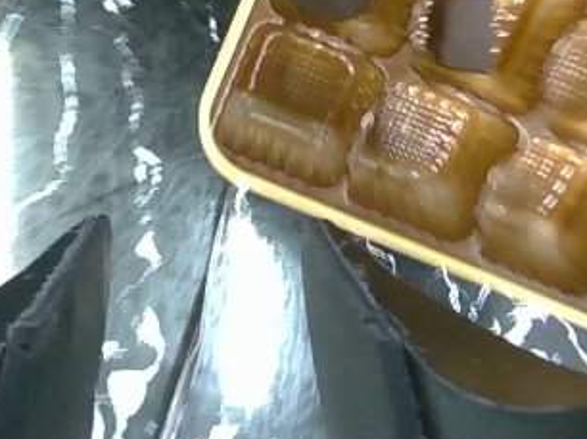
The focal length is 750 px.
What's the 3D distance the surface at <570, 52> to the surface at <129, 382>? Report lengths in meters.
0.20 m

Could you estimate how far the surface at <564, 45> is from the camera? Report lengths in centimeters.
25 cm

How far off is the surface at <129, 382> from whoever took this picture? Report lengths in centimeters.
30 cm

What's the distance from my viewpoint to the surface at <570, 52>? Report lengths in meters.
0.26 m

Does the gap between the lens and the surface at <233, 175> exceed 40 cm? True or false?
False

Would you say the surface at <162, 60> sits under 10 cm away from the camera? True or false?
False

